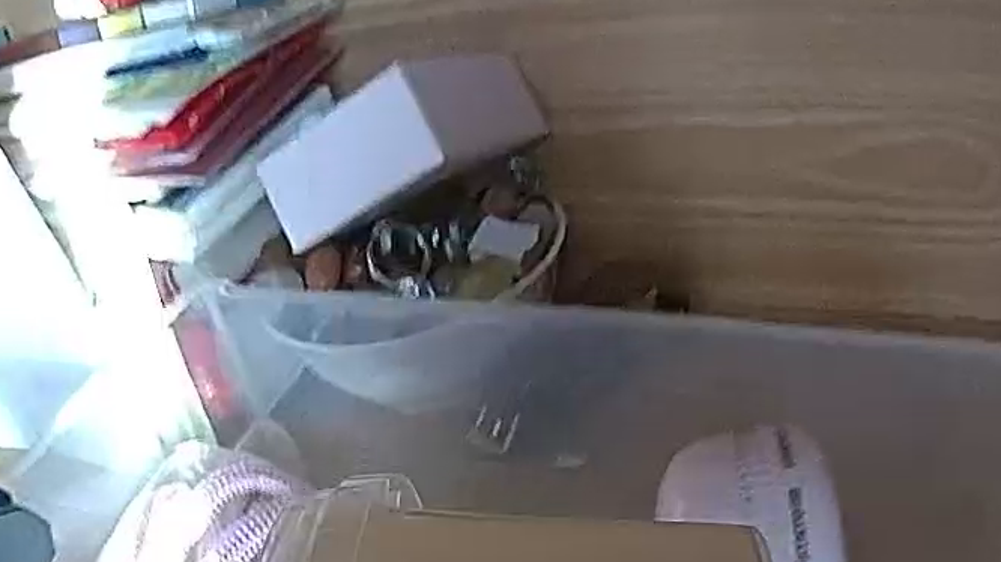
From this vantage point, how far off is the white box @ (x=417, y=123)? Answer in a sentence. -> The white box @ (x=417, y=123) is at a depth of 270 mm.
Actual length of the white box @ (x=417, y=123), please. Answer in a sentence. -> From one end to the other, the white box @ (x=417, y=123) is roughly 98 mm.
